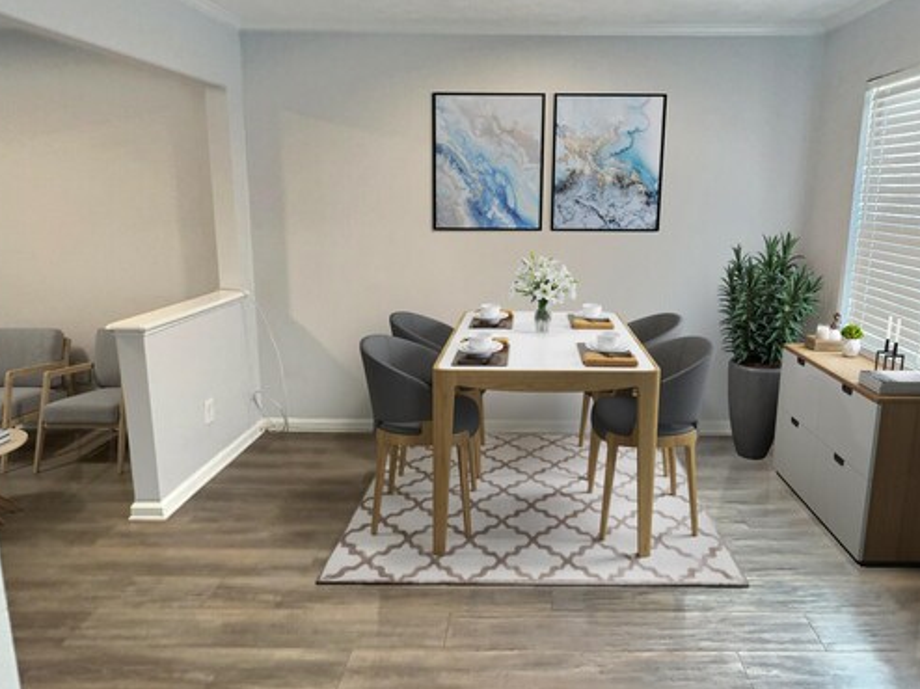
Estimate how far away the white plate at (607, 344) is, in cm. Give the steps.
Edges: (586, 343), (628, 347)
Physical span ~ 20.2 cm
Span in pixels = sqrt((628 - 586)**2 + (347 - 343)**2) = 42 px
Focal length ~ 590 px
Distance = focal length * physical span / span in pixels = 590 * 20.2 / 42 = 283.8 cm
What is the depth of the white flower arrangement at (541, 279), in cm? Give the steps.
Edges: (512, 282), (577, 282)
Physical span ~ 35.4 cm
Span in pixels = 577 - 512 = 65 px
Distance = focal length * physical span / span in pixels = 590 * 35.4 / 65 = 321.3 cm
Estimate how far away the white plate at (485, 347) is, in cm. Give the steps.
Edges: (460, 346), (505, 346)
Physical span ~ 20.8 cm
Span in pixels = 505 - 460 = 45 px
Distance = focal length * physical span / span in pixels = 590 * 20.8 / 45 = 272.7 cm
